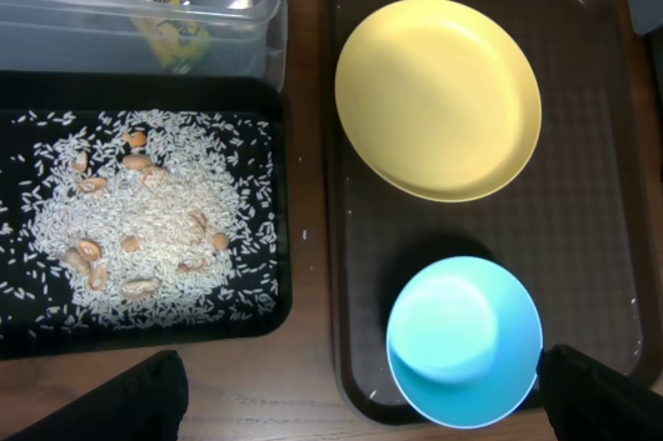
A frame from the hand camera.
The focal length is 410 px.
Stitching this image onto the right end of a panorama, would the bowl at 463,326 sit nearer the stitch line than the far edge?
no

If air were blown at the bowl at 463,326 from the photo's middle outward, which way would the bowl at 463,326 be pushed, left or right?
right

